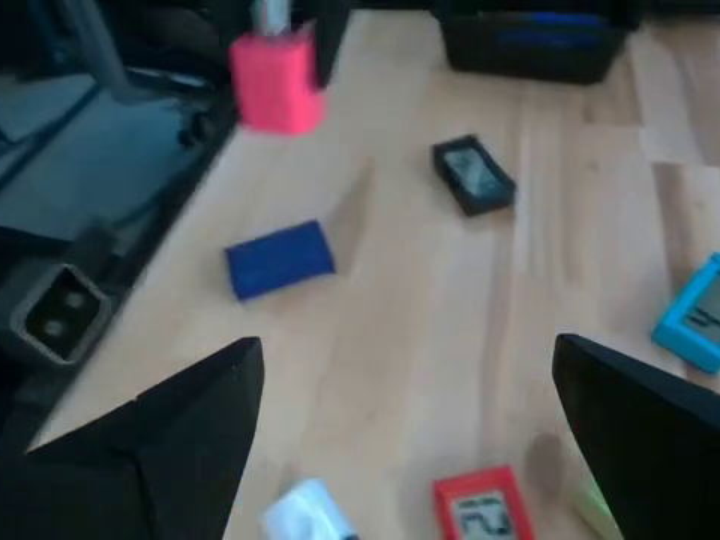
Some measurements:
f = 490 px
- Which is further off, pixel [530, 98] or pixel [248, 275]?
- Pixel [530, 98].
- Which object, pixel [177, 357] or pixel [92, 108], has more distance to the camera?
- Pixel [92, 108].
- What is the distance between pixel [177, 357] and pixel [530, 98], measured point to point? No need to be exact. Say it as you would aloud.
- Three hundred twenty-nine millimetres.
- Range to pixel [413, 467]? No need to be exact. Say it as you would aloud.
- Two hundred twenty-six millimetres.
